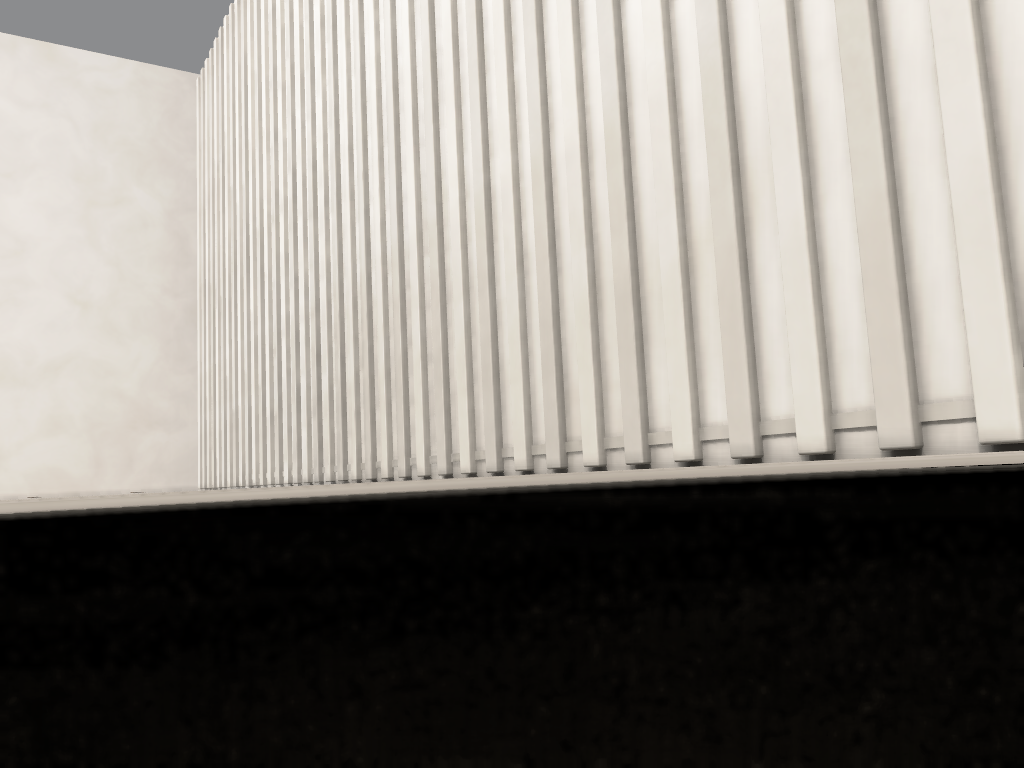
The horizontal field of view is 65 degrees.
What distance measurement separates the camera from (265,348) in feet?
13.584

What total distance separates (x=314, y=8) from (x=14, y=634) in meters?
3.766

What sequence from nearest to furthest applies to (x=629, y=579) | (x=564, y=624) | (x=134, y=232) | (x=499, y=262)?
(x=564, y=624)
(x=629, y=579)
(x=499, y=262)
(x=134, y=232)

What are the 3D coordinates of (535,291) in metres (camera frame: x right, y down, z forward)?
(0.059, -0.231, 2.007)

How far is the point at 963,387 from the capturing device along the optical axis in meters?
1.100

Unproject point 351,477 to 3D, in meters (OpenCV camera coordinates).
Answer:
(-0.599, 0.349, 2.995)

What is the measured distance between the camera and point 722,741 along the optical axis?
0.147 metres

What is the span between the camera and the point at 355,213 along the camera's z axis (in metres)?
3.081

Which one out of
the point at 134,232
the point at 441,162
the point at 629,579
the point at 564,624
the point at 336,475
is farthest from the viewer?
the point at 134,232

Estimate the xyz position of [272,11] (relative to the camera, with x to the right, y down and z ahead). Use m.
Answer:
(-1.218, -1.894, 4.079)

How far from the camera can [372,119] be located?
2.885 metres

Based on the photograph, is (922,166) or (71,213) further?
(71,213)

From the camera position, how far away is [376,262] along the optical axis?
9.276ft

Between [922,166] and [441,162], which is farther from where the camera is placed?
[441,162]

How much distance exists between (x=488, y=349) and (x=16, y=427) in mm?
4884

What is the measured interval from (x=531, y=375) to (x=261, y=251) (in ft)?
8.699

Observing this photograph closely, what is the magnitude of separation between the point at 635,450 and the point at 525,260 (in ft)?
2.129

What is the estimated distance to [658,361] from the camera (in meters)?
1.620

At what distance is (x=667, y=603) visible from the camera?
0.299 meters

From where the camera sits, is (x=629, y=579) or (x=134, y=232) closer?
(x=629, y=579)

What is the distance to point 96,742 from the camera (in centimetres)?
16.5

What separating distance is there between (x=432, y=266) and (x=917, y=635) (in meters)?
2.291

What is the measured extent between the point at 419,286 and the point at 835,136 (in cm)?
150.0
